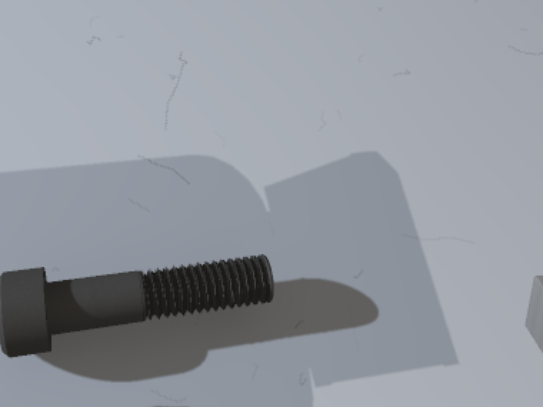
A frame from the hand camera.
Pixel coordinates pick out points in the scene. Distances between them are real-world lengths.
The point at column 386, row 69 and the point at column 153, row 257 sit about 3 in from each other.
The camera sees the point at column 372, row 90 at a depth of 7 in.
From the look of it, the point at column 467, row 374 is 6 in from the camera.
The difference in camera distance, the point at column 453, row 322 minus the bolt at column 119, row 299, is 1 in.
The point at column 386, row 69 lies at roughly 7 in from the camera.
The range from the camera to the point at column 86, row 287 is 5 in.
